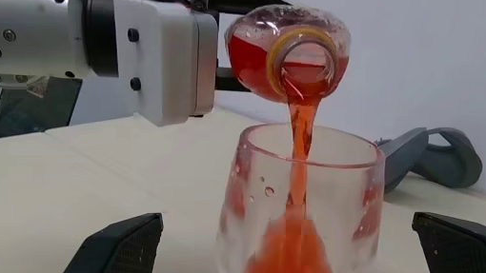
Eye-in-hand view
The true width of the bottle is 53 mm.
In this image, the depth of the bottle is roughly 151 mm.
